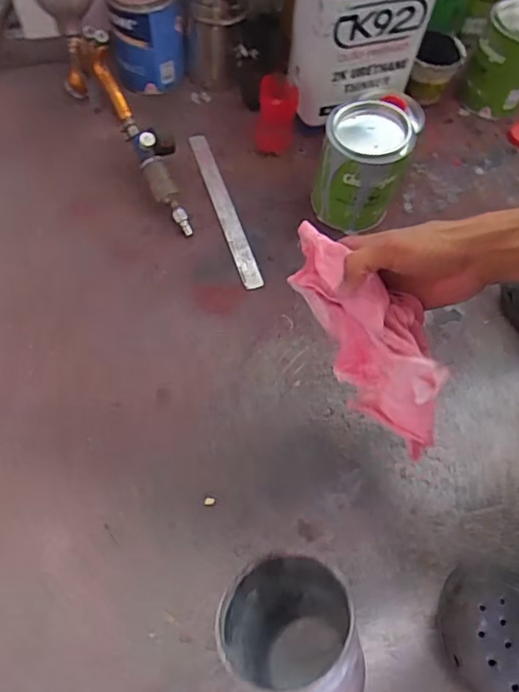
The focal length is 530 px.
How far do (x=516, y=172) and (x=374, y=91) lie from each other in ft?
0.87

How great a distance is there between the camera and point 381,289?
0.46m

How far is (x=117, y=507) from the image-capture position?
0.55 metres

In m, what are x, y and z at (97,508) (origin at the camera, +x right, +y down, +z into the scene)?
(-0.168, 0.169, 0.543)

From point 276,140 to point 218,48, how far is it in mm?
175

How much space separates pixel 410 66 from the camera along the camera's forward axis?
2.595ft

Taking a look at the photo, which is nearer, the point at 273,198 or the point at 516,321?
the point at 516,321

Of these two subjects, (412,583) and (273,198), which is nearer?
(412,583)

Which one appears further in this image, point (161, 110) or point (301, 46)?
point (161, 110)

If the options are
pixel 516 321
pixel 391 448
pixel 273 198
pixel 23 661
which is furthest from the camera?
pixel 273 198

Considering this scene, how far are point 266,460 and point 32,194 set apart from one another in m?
0.49

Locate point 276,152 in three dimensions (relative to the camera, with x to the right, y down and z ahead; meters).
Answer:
(0.026, -0.295, 0.805)

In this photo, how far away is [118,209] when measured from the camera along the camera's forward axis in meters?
0.74

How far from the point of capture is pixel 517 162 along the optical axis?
0.85 meters

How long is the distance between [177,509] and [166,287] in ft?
0.94

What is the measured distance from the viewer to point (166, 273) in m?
0.70

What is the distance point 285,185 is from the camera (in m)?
0.80

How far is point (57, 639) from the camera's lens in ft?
1.61

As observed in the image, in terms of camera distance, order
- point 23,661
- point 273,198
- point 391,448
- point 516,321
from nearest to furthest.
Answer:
point 23,661 < point 391,448 < point 516,321 < point 273,198

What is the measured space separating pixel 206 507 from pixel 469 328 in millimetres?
403

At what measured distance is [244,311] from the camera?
67.5 centimetres

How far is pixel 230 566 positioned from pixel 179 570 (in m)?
0.05

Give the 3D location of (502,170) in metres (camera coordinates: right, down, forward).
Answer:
(0.382, -0.276, 0.832)
